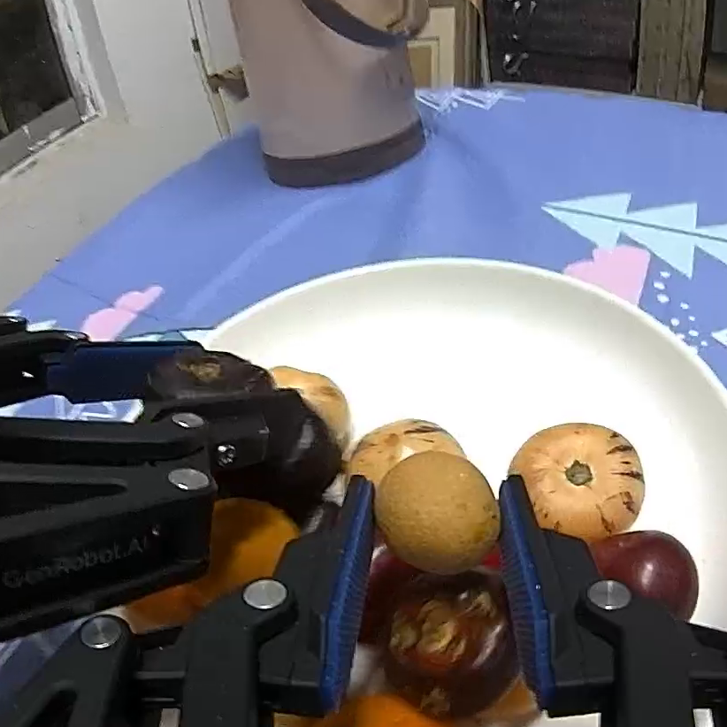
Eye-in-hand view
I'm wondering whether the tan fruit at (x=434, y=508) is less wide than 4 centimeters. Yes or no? Yes.
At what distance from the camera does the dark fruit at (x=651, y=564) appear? 13.3 centimeters.
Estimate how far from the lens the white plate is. 25.1 centimeters.
